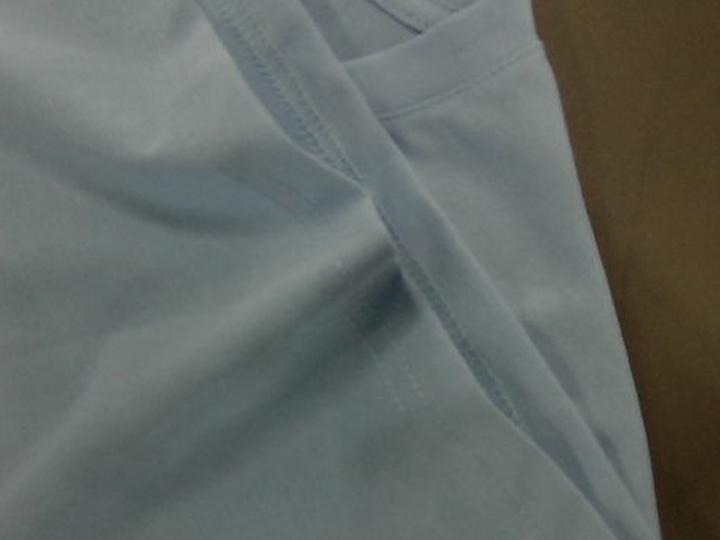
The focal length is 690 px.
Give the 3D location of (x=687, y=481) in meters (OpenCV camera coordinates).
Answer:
(0.078, 0.050, 0.159)

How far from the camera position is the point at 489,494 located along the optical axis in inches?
6.44

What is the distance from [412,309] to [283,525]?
0.208 ft

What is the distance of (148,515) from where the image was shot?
0.591 ft

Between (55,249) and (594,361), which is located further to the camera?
(55,249)

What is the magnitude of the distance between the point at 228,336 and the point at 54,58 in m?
0.097

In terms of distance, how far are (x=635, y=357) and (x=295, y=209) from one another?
93 millimetres

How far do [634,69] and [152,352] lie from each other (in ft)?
0.473

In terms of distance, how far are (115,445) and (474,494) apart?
94 mm

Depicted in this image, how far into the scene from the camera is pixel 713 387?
6.32 inches

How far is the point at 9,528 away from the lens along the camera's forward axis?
0.187 metres

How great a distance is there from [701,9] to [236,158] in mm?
125

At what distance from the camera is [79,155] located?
19.6 centimetres

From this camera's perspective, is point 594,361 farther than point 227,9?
No

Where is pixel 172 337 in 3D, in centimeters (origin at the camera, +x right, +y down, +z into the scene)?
(-4.9, 1.8, 18.3)

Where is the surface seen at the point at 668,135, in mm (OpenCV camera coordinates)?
(77, -34, 169)

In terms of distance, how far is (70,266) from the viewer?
19.3 centimetres

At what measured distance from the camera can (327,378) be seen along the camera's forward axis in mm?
175

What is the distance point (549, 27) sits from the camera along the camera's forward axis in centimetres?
17.7

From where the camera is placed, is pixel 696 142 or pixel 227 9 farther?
pixel 227 9

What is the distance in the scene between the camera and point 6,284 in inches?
7.73
